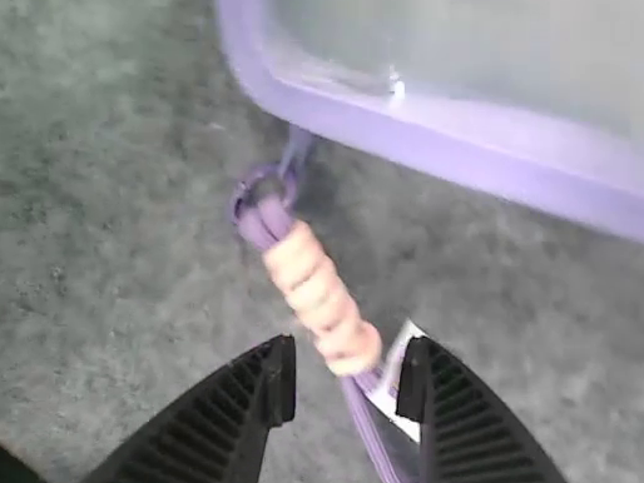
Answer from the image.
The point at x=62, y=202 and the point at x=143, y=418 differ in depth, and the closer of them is the point at x=62, y=202.
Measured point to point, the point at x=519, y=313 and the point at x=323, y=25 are 0.10 metres apart.
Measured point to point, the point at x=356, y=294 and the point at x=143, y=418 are 0.08 metres apart.
